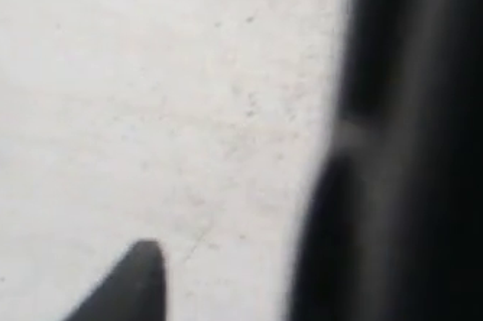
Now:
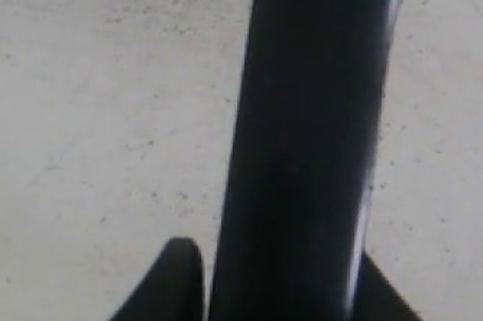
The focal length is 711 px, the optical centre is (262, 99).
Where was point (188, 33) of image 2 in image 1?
out of view
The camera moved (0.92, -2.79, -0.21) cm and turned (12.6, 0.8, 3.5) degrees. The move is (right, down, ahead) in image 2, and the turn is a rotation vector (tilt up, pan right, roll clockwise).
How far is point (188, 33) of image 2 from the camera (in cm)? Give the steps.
Same point in image 1: out of view, so can't triangulate
Depth by eye ≈ 16.0 cm
